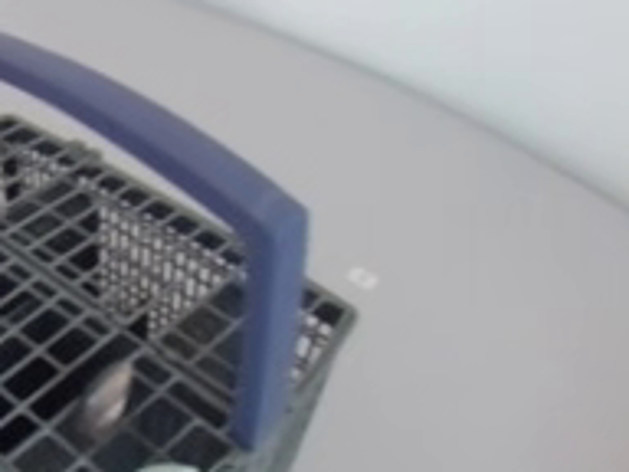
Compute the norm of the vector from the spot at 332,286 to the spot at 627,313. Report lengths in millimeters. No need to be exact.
241 millimetres.

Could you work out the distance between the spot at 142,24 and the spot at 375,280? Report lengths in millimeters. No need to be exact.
405 millimetres.

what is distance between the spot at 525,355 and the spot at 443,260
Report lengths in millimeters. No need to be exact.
93 millimetres.

